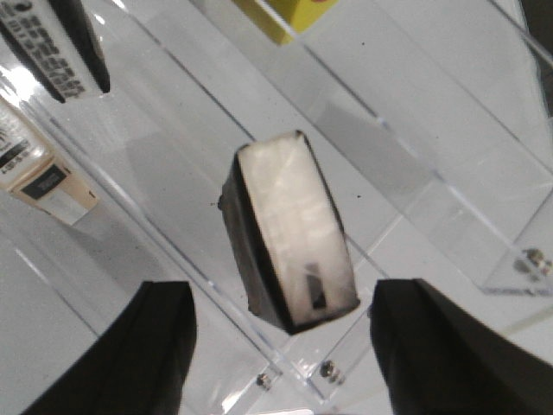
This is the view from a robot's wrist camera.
[INFO] the spot at pixel <172, 75> observed depth (cm): 28
[INFO] farther one between the spot at pixel <214, 258> and the spot at pixel <283, 299>: spot at pixel <214, 258>
[INFO] nearer to lens (the spot at pixel <371, 402> / the spot at pixel <313, 236>): spot at pixel <313, 236>
[INFO] the spot at pixel <229, 64> camera range (cm): 29
